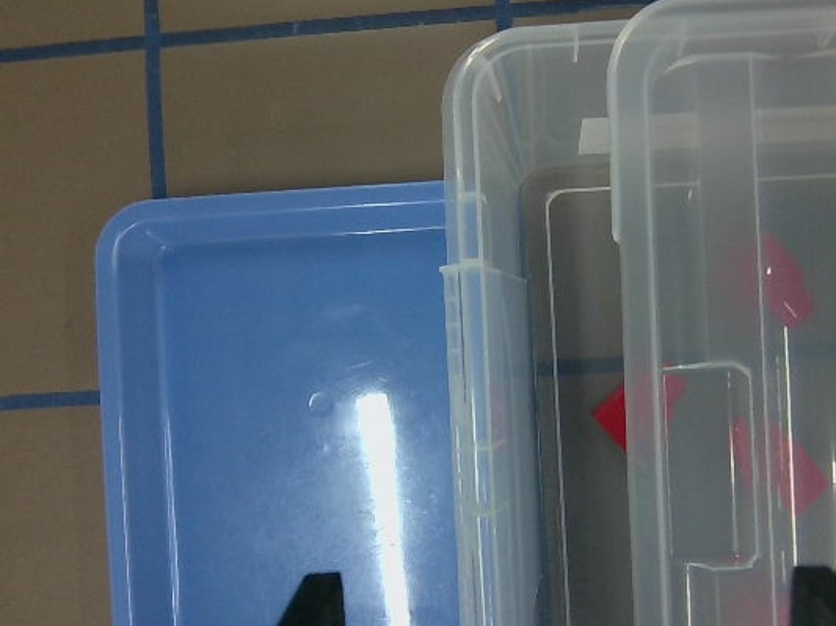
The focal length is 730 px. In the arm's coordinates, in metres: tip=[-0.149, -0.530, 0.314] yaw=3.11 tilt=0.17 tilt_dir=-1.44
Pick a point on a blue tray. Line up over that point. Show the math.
Blue tray: at (273, 341)
Spot straight below the gripper: (544, 439)
Gap right in the picture: about -0.178 m
Gap up in the picture: about 0.068 m
Picture right, in the arm's axes = (cos(yaw), sin(yaw)) = (cos(3.11), sin(3.11)) = (-1.000, 0.032)
Picture up, in the arm's axes = (-sin(yaw), cos(yaw)) = (-0.032, -1.000)
Move = gap right * picture right + gap up * picture up = -0.178 * (-1.000, 0.032) + 0.068 * (-0.032, -1.000) = (0.176, -0.074) m
New position = tip + move = (-0.149, -0.530) + (0.176, -0.074) = (0.027, -0.604) m
Distance to move = sqrt(0.176^2 + (-0.074)^2) = 0.191 m
Lined up already (within 0.02 m)? 0.191 >= 0.02, so no
